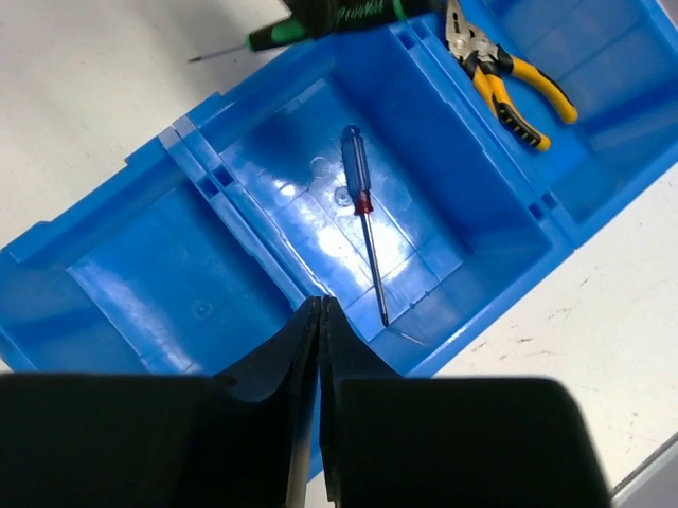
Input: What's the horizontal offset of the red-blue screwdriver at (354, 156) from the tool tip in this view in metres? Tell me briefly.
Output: About 0.018 m to the right.
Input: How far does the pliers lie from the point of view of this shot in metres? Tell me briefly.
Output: The pliers sits about 0.361 m away.
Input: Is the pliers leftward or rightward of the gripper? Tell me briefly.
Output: I'd say right.
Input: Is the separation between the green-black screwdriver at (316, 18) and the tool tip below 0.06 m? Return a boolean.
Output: false
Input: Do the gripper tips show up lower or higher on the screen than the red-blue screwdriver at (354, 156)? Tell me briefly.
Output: In the image, the gripper tips appear lower than the red-blue screwdriver at (354, 156).
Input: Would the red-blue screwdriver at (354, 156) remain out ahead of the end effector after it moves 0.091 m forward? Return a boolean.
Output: true
